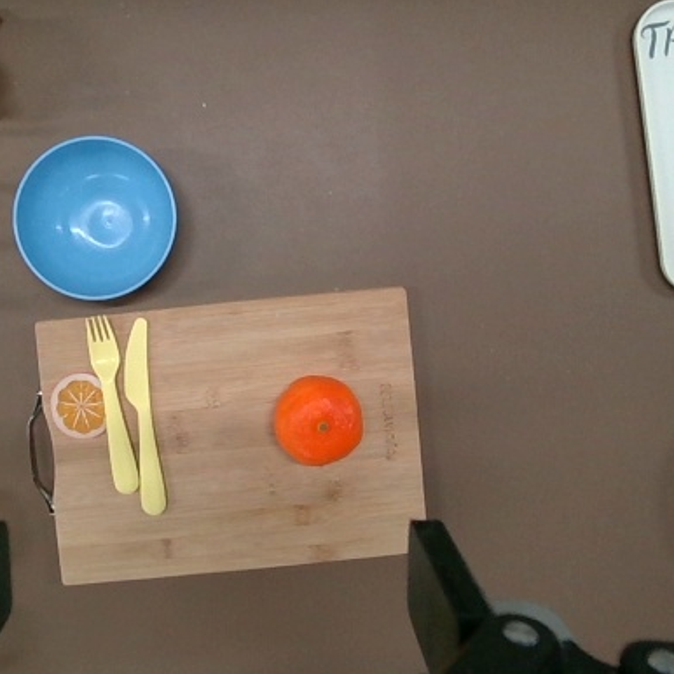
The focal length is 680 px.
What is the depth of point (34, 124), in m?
0.606
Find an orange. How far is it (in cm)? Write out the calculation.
Pixel: (320, 421)
Opposite edges: (318, 376), (318, 465)
Apparent size = 465 − 376 = 89 px
Physical size ≈ 7.2 cm
Distance from the camera = focal length × physical size / apparent size = 680 × 7.2 / 89 = 55.0 cm
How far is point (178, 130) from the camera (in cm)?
60.7
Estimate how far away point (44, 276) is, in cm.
55.8
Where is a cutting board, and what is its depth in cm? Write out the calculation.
Pixel: (245, 507)
Opposite edges: (54, 452), (416, 420)
Apparent size = √((416 − 54)² + (452 − 420)²) = 363 px
Physical size ≈ 32.1 cm
Distance from the camera = focal length × physical size / apparent size = 680 × 32.1 / 363 = 60.1 cm
